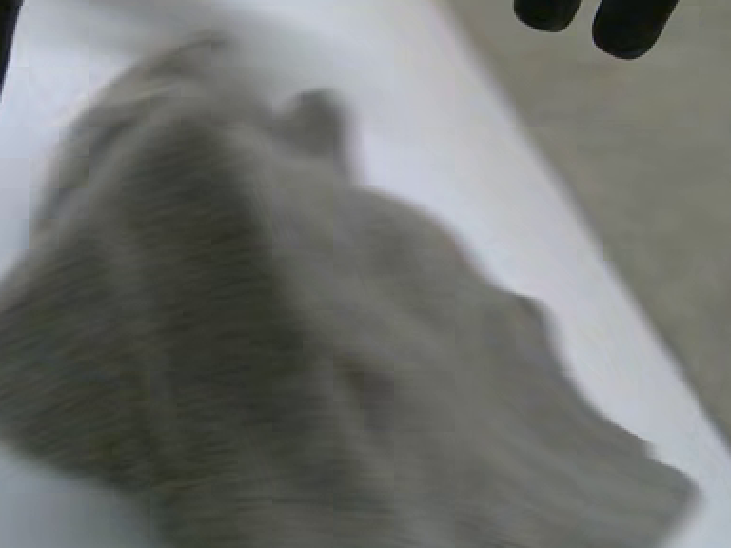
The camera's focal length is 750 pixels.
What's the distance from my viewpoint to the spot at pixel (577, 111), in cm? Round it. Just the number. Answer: 74
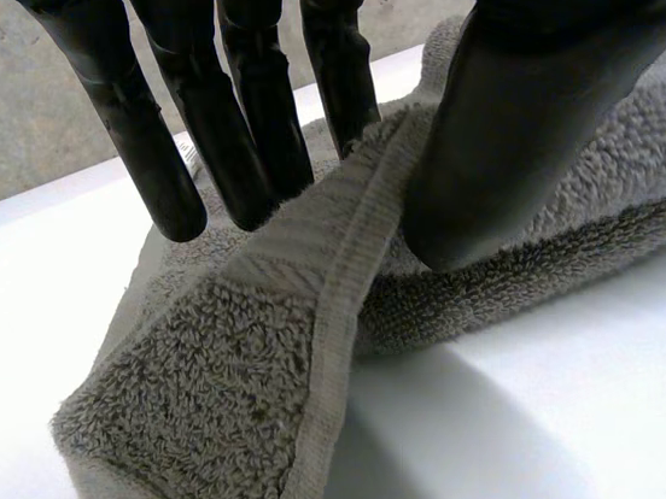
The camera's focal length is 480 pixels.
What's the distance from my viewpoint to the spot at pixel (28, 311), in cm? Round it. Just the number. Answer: 31
